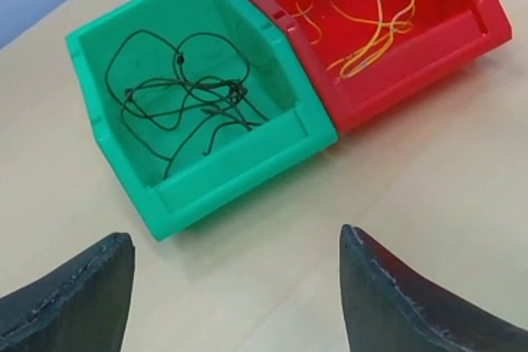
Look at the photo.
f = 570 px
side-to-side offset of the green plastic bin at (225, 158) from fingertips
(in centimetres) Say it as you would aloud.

left by one centimetre

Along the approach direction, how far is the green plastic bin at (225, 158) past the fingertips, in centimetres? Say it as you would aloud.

thirteen centimetres

